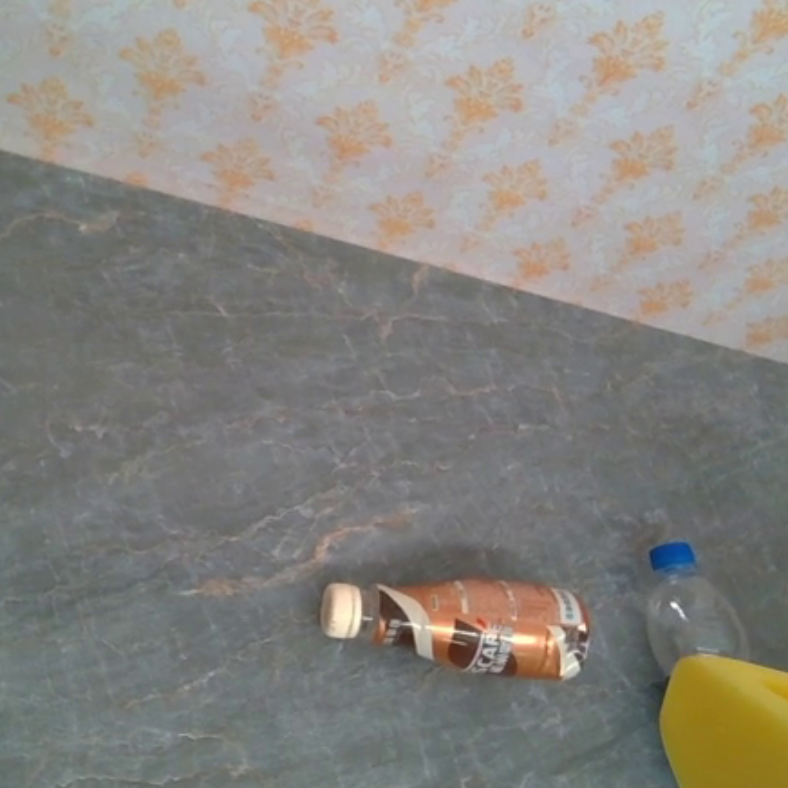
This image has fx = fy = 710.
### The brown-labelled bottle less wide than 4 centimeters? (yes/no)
no

